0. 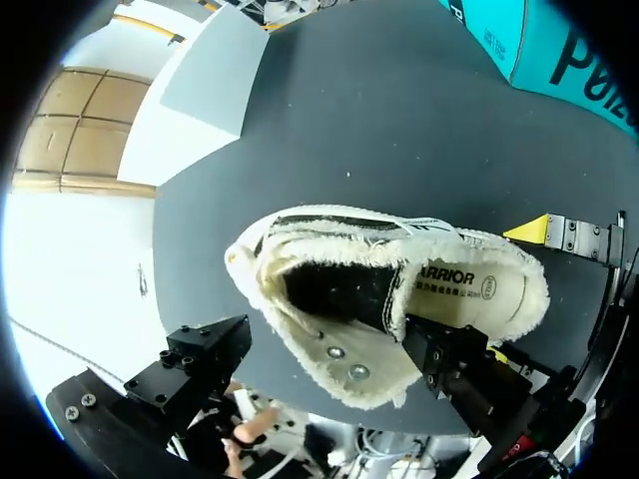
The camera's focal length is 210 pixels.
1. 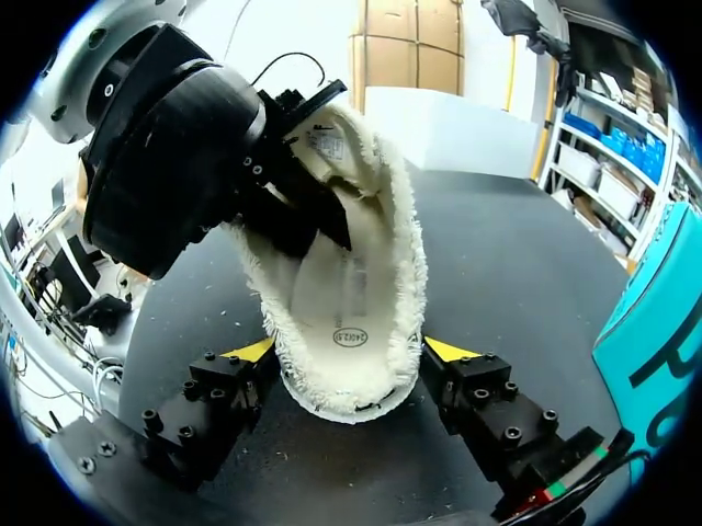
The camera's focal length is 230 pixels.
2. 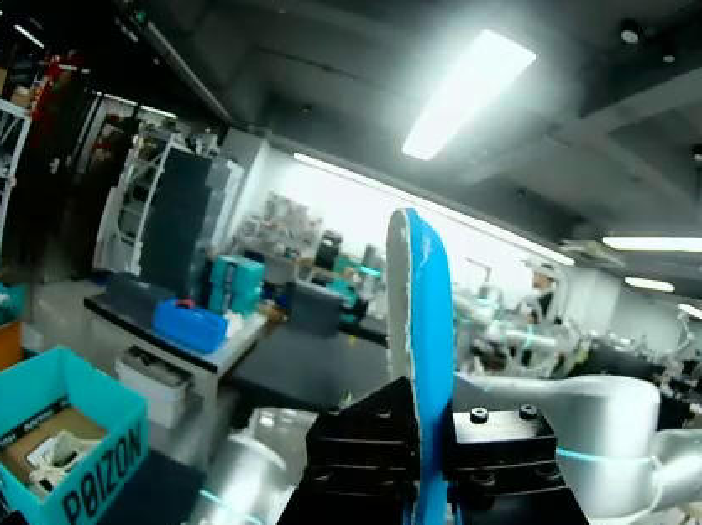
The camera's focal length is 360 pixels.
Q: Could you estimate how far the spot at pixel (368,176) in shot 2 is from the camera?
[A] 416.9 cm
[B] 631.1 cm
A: B
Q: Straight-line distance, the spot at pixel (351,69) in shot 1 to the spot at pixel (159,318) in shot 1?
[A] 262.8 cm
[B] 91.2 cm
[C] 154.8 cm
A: C
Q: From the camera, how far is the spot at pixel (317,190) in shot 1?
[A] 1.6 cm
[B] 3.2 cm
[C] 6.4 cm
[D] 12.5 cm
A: D
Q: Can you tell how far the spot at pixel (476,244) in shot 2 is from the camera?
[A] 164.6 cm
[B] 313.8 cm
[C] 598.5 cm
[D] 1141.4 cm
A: C
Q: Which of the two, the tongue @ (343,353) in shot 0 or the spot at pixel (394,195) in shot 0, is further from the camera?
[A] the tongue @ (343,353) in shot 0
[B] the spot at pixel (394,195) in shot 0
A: B
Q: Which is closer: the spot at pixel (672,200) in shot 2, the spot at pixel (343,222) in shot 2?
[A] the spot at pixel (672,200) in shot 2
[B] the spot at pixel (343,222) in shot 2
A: A
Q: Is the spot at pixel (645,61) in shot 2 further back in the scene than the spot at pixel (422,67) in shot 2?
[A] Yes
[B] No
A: B
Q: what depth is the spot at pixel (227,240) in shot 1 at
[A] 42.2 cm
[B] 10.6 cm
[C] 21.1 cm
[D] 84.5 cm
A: C
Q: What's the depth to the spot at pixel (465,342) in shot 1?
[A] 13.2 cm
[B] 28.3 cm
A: A
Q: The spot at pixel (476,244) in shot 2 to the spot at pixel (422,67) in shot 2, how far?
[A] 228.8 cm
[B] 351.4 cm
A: B
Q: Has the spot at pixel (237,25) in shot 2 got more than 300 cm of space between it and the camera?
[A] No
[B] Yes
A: B
